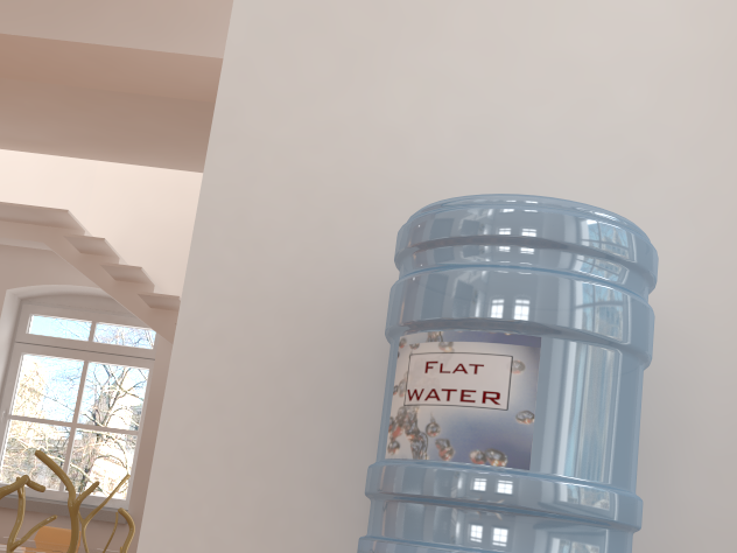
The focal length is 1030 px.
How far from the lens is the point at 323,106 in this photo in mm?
1847

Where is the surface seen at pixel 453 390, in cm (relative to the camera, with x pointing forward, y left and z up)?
(131, -11, -14)

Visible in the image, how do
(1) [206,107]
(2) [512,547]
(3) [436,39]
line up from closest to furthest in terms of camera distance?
(2) [512,547] → (3) [436,39] → (1) [206,107]

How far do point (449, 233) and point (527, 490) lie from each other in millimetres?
347

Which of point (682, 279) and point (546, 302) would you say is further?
point (682, 279)

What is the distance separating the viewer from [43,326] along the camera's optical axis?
10.4m

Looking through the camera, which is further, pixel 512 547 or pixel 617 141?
pixel 617 141

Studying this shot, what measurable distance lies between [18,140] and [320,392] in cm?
603

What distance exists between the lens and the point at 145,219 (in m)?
8.52

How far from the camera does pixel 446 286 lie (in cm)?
135

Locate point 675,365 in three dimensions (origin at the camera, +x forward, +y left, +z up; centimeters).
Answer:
(172, -51, -15)

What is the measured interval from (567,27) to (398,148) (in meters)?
0.39

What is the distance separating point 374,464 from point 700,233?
763 millimetres

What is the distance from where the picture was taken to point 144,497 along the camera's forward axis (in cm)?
795

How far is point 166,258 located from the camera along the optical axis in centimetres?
843

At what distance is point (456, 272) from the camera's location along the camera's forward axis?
1.34 m

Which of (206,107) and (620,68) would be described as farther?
(206,107)

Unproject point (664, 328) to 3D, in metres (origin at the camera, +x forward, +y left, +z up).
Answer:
(1.74, -0.50, -0.09)

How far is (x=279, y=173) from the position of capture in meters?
1.82

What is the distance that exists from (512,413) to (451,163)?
0.65 m

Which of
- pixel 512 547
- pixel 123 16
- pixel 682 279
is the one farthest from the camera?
pixel 123 16

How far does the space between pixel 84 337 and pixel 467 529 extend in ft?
31.6

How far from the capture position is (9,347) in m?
8.59
